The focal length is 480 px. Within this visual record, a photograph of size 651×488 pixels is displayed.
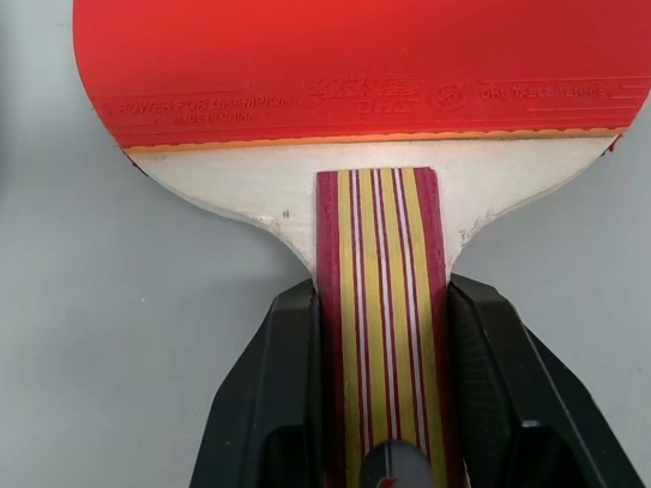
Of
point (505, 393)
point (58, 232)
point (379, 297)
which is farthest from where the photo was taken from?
point (58, 232)

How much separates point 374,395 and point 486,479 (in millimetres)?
21

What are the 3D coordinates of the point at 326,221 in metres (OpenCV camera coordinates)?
(0.000, -0.004, 0.094)

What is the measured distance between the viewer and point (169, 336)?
0.114 m

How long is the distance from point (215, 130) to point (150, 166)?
1.6 centimetres

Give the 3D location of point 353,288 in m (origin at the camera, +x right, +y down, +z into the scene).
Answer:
(0.005, 0.008, 0.085)

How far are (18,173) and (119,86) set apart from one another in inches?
1.77

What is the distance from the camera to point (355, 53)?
4.20 inches

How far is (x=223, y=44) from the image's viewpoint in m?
0.109

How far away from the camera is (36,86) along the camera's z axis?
13.9 cm

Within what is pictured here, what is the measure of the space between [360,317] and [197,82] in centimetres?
6.6

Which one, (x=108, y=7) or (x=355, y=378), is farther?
(x=108, y=7)

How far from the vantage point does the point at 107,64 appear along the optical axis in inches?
4.33

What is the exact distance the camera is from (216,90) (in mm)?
108

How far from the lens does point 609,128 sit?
10.6 cm

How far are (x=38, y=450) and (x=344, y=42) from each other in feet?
0.377

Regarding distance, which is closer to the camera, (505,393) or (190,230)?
(505,393)

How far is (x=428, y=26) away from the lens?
0.352 ft

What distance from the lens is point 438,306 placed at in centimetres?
8.4

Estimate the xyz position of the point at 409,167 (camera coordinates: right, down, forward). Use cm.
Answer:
(1.8, -1.6, 10.0)

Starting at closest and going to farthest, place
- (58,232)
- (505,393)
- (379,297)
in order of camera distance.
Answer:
(505,393) → (379,297) → (58,232)

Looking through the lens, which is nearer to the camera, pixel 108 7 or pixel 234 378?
pixel 234 378

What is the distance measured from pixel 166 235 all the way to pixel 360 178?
0.056 m
